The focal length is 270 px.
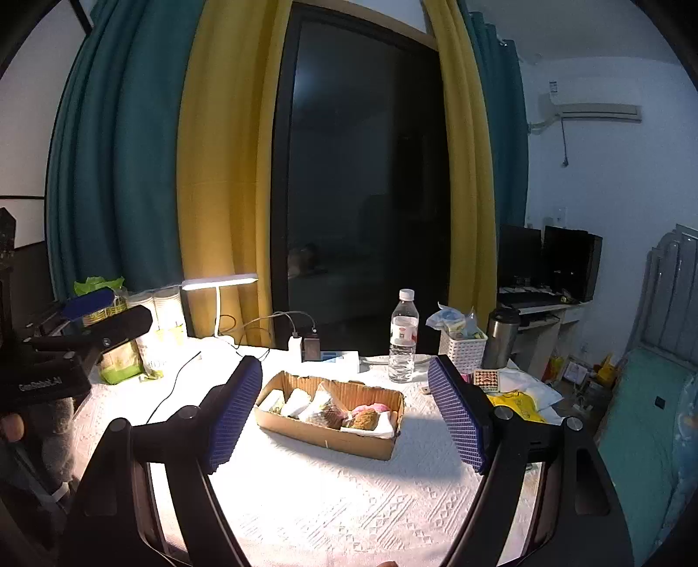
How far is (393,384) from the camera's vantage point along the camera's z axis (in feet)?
1.996

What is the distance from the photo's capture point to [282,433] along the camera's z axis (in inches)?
16.92

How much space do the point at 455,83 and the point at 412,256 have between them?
85.6 cm

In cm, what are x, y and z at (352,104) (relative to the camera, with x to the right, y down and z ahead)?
(3.2, -76.5, 95.8)

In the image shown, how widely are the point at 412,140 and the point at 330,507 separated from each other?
129.2cm

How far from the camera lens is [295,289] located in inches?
42.39

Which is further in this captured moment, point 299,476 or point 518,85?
point 518,85

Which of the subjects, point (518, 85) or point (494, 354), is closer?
point (494, 354)

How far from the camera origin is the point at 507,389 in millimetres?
483

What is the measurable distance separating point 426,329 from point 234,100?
1.212 metres

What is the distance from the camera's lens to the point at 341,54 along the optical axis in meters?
0.870

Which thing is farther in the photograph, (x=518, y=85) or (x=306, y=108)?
(x=518, y=85)

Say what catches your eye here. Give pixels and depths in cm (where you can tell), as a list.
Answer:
- white lattice basket (462, 351): 57.8 cm
- clear plastic water bottle (403, 336)
- white embossed tablecloth (349, 501): 30.0 cm
- lit white desk lamp (220, 284): 48.4 cm

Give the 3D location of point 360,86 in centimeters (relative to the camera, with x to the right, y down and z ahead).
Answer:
(6.9, -87.6, 95.0)

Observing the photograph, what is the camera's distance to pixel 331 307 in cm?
113.3

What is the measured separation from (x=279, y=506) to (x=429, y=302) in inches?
42.48

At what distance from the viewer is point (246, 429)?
43.4cm

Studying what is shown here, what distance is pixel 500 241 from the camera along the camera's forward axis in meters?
1.407
